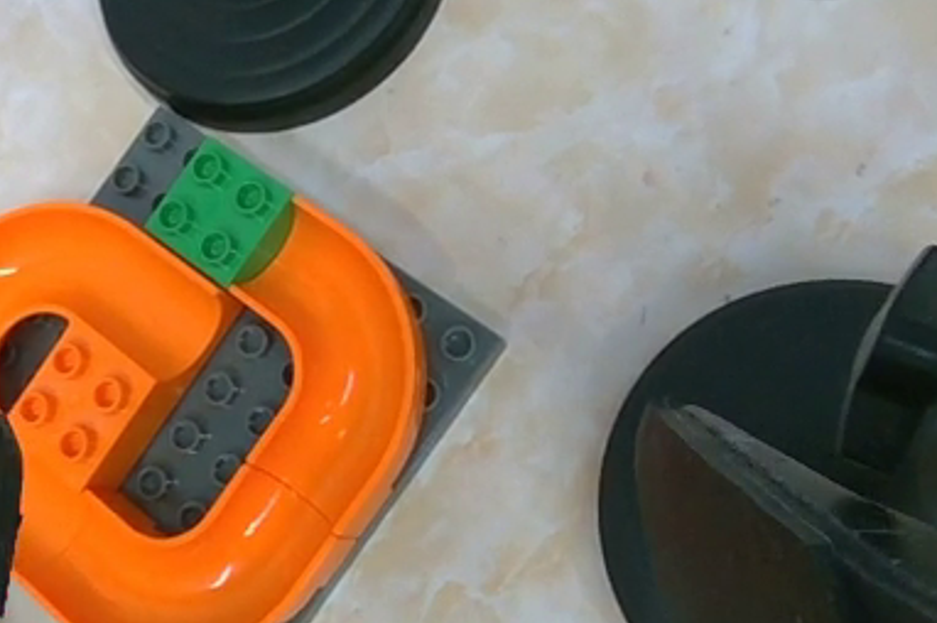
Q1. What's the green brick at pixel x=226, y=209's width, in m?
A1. ~0.035 meters

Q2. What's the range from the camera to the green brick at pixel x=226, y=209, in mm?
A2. ~285 millimeters

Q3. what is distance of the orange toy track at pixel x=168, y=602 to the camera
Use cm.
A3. ~27.1 centimeters

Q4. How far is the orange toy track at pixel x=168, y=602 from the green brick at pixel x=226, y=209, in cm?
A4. ~10.3 centimeters

